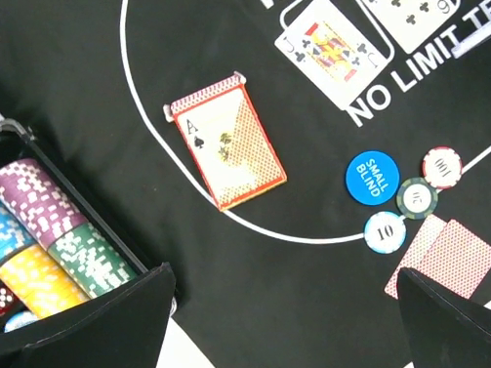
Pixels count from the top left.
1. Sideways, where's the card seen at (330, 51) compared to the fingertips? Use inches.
Around 1.3 in right.
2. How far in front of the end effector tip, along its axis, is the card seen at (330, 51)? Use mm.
267 mm in the pointing direction.
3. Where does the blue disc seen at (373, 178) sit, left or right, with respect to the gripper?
Looks like right.
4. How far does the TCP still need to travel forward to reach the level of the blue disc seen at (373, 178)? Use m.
It's 0.183 m.
